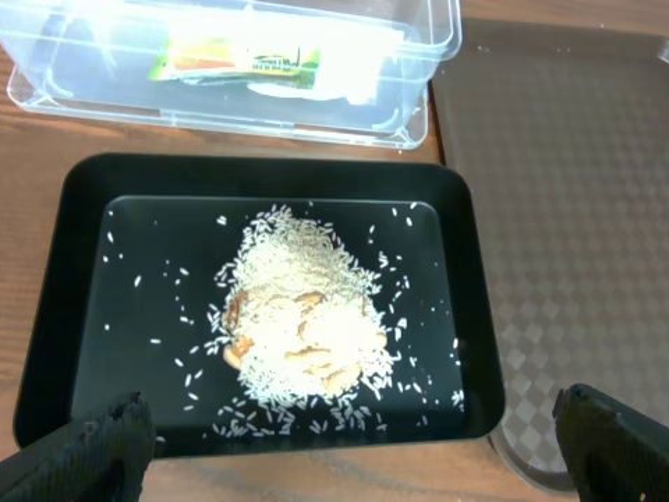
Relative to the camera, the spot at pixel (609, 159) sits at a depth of 397 millimetres.
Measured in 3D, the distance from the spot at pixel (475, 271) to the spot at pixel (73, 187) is 269 millimetres.
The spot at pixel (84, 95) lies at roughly 347 millimetres from the camera.
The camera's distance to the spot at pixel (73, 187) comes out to 291 millimetres.
